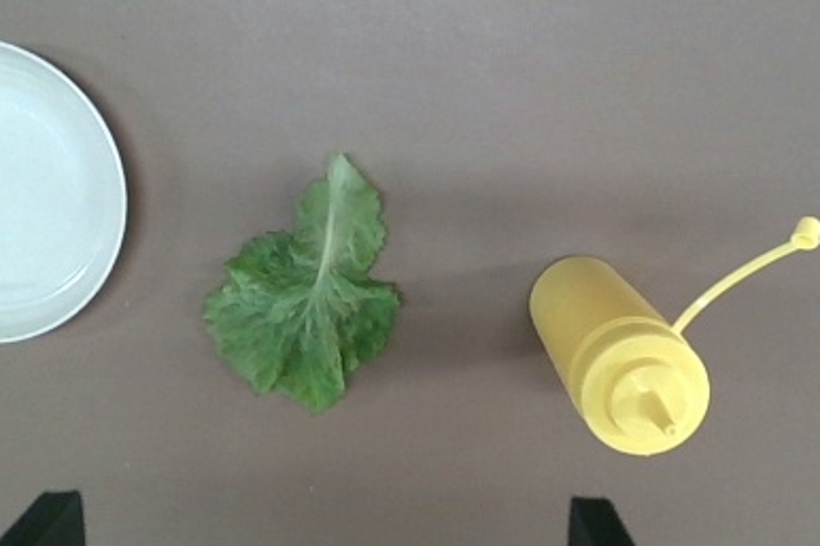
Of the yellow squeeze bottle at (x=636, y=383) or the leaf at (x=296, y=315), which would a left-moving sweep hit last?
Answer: The leaf.
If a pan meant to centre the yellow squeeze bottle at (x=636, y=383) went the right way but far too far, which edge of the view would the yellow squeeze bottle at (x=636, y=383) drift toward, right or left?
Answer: Left.
